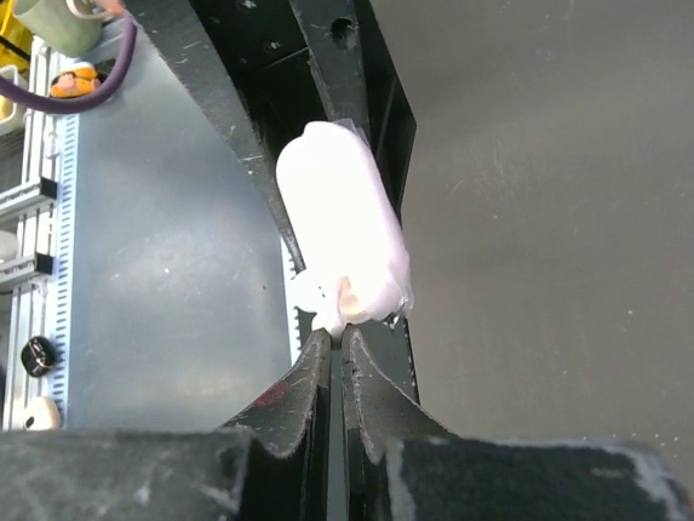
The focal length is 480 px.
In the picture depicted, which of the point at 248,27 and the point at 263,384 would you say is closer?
the point at 248,27

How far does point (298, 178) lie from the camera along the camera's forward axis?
6.27 inches

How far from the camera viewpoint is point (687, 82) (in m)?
0.415

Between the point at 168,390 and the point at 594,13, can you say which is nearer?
the point at 594,13

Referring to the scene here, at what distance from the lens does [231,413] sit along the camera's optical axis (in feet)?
1.697

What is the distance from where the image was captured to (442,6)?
0.534 m

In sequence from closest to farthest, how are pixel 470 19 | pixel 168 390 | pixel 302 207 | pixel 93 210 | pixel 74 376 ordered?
pixel 302 207 → pixel 470 19 → pixel 168 390 → pixel 74 376 → pixel 93 210

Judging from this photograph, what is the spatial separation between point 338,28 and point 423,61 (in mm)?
407

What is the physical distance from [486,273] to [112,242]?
0.499 metres

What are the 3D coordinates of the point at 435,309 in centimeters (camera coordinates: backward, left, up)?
(-45.8, -8.5, -4.8)

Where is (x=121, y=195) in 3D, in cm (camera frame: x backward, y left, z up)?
(-66.6, 31.5, 9.0)

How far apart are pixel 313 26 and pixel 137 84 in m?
0.656

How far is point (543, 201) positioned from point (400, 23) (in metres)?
0.273

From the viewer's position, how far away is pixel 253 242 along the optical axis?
55.7 centimetres

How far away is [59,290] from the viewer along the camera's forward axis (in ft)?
2.202

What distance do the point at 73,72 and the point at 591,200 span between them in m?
0.734

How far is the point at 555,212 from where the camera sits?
43.4 centimetres

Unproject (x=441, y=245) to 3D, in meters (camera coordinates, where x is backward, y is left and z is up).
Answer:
(-0.471, -0.094, 0.015)

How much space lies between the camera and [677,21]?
1.410ft

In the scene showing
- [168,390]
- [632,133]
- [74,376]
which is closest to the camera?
[632,133]

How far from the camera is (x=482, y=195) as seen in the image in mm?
466

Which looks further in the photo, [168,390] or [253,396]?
[168,390]

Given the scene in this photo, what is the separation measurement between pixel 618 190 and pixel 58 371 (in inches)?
27.53
